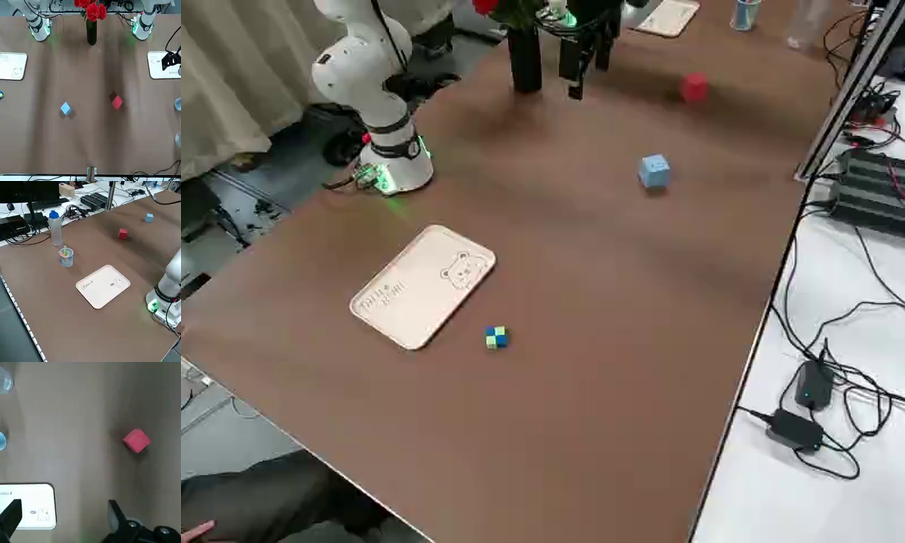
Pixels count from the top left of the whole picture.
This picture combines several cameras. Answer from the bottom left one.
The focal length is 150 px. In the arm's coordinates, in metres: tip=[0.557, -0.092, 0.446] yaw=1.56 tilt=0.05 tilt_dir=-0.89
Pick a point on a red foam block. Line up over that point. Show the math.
Red foam block: at (136, 440)
Where the gripper would land: (77, 449)
Gap right in the picture ≈ 0.211 m
Gap up in the picture ≈ 0.040 m
Picture right, in the arm's axes = (cos(yaw), sin(yaw)) = (cos(1.56), sin(1.56)) = (0.011, 1.000)
Picture up, in the arm's axes = (-sin(yaw), cos(yaw)) = (-1.000, 0.011)
Move = gap right × picture right + gap up × picture up = 0.211 × (0.011, 1.000) + 0.040 × (-1.000, 0.011) = (-0.038, 0.211) m
Target = tip + move = (0.557, -0.092) + (-0.038, 0.211) = (0.519, 0.119) m
Distance to move = √((-0.038)² + 0.211²) = 0.214 m
Lined up before the move (within 0.02 m)? 0.214 ≥ 0.02, so no
